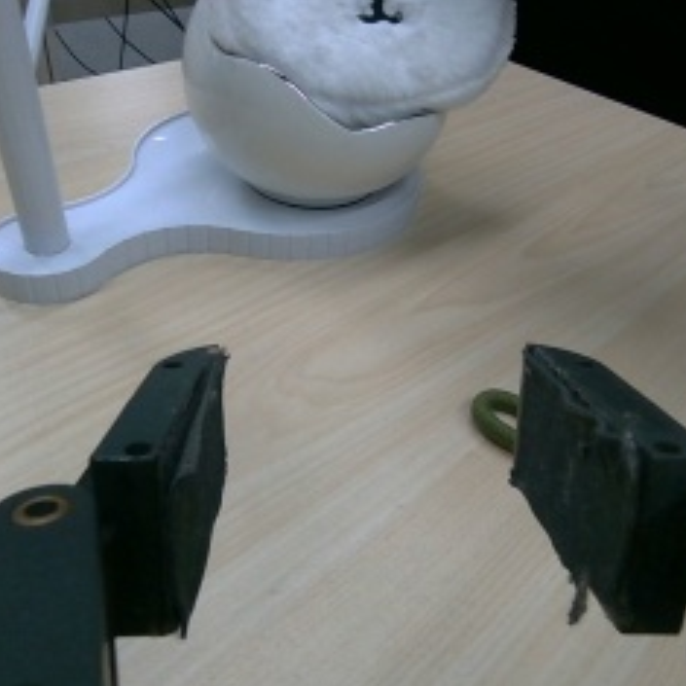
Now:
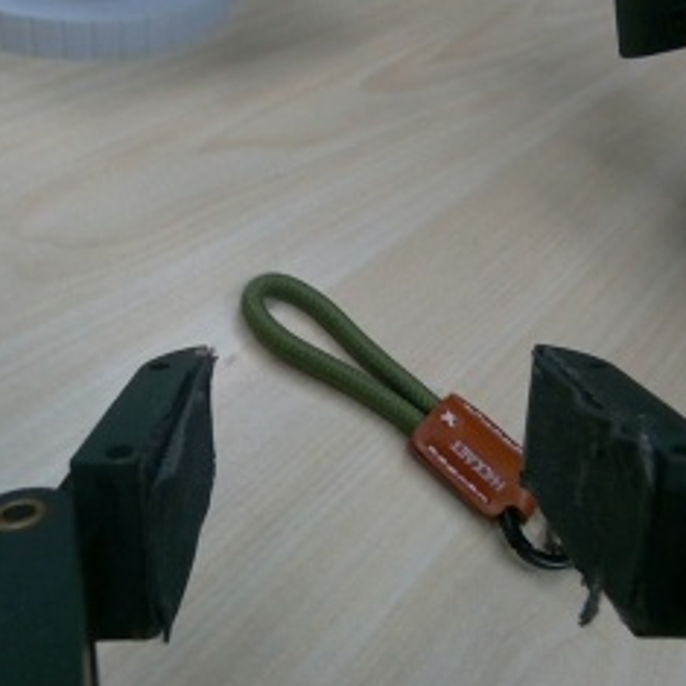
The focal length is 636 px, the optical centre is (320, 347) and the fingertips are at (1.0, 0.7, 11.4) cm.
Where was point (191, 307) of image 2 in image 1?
[434, 418]
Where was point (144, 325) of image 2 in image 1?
[403, 432]
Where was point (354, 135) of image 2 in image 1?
[525, 290]
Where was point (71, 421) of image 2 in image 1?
[365, 501]
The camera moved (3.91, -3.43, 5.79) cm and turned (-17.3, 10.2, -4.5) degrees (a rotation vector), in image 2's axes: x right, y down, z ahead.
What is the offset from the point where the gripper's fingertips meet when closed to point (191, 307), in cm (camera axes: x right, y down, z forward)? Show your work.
Same point in image 1: (434, 418)
Lens distortion: small
Without the rotation = (434, 418) rotated by (17.3, -10.2, 4.5) degrees = (321, 229)
Parallax in x = 321 - 191 = 130 px
Pixels from centre = 321 - 320 = 1 px
Depth = (focal length * move right - pixels from centre * move ahead) / parallax = (636 * 3.91 - 1 * 5.79) / 130 = (2486.76 - 5.79) / 130 = 2480.97 / 130 = 19.1 cm
Right of the camera = (x - centre x) * depth / focal length = (191 - 320) * 19.1 / 636 = -3.9 cm
Down from the camera = (y - centre y) * depth / focal length = (307 - 347) * 19.1 / 636 = -1.2 cm
From the fingertips = (right, down, depth) - fingertips = (-3.9, -1.2, 19.1) - (1.0, 0.7, 11.4) = (-4.9, -1.9, 7.7) cm
Would the fingertips close on that exact spot? no
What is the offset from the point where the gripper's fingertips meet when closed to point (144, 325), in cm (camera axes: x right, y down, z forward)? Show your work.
Same point in image 1: (403, 432)
Lens distortion: small
Without the rotation = (403, 432) rotated by (17.3, -10.2, 4.5) degrees = (289, 240)
Parallax in x = 289 - 144 = 145 px
Pixels from centre = 289 - 320 = -31 px
Depth = (focal length * move right - pixels from centre * move ahead) / parallax = (636 * 3.91 - (-31) * 5.79) / 145 = (2486.76 - (-179.49)) / 145 = 2666.25 / 145 = 18.4 cm
Right of the camera = (x - centre x) * depth / focal length = (144 - 320) * 18.4 / 636 = -5.1 cm
Down from the camera = (y - centre y) * depth / focal length = (325 - 347) * 18.4 / 636 = -0.6 cm
From the fingertips = (right, down, depth) - fingertips = (-5.1, -0.6, 18.4) - (1.0, 0.7, 11.4) = (-6.1, -1.3, 7.0) cm
Would the fingertips close on that exact spot? no
